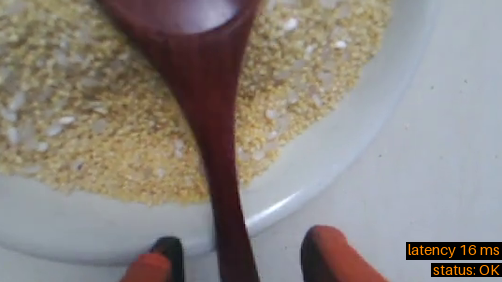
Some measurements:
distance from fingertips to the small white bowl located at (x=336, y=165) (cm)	4.0
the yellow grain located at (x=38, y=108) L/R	left
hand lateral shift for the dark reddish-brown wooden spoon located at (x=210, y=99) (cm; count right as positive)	-0.9
